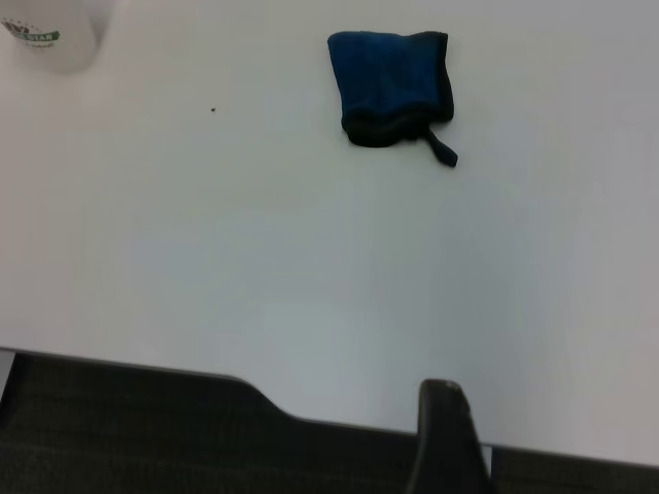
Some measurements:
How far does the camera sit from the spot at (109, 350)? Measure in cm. 49.8 centimetres
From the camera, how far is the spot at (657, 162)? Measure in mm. 548 millimetres
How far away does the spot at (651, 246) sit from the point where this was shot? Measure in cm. 51.8 centimetres
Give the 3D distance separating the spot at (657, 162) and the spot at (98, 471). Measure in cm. 106.1 centimetres
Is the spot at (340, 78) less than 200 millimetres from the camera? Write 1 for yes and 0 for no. 0
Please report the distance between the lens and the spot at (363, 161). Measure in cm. 55.7 centimetres
